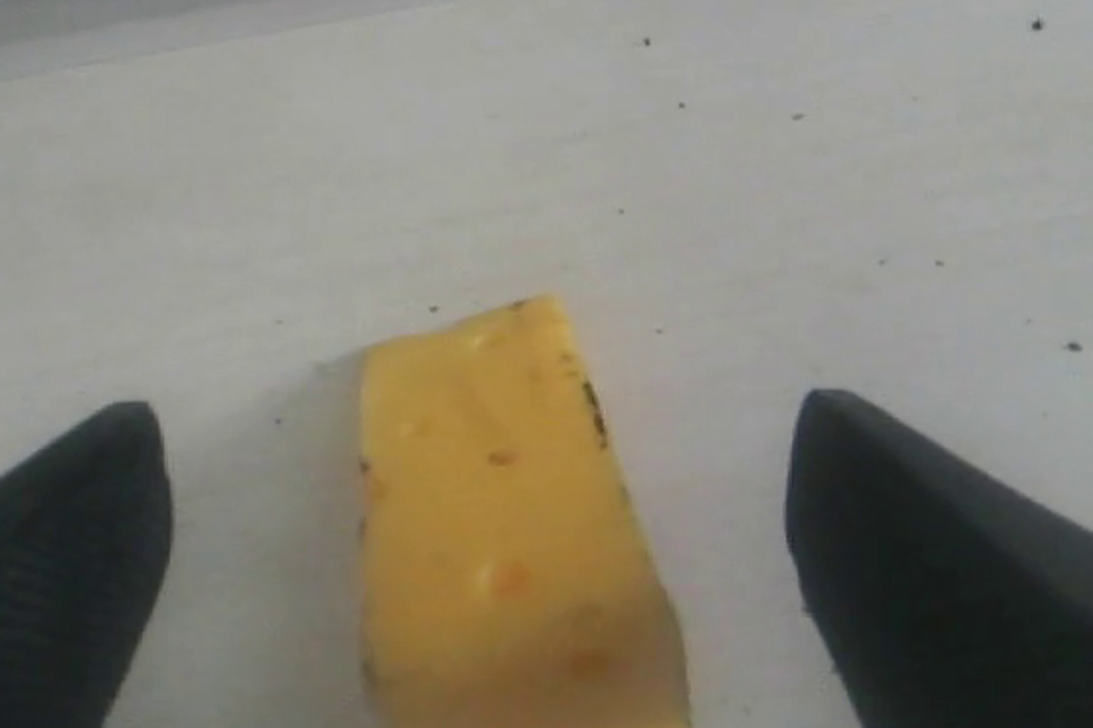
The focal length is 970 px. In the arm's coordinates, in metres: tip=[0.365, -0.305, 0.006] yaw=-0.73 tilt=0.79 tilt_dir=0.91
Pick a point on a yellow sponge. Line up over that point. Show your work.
Yellow sponge: pixel (511, 574)
Spot straight below the gripper: (490, 530)
Error right in the image ≈ 0.003 m
Error up in the image ≈ -0.008 m
Image right, in the arm's axes = (cos(yaw), sin(yaw)) = (cos(-0.73), sin(-0.73)) = (0.745, -0.667)
Image up, in the arm's axes = (-sin(yaw), cos(yaw)) = (0.667, 0.745)
Move = error right · image right + error up · image up = 0.003 · (0.745, -0.667) + (-0.008) · (0.667, 0.745) = (-0.003, -0.008) m
Target = tip + move = (0.365, -0.305) + (-0.003, -0.008) = (0.362, -0.313) m
Distance to move = √((-0.003)² + (-0.008)²) = 0.009 m
Already lined up (within 0.02 m)? 0.009 < 0.02, so yes
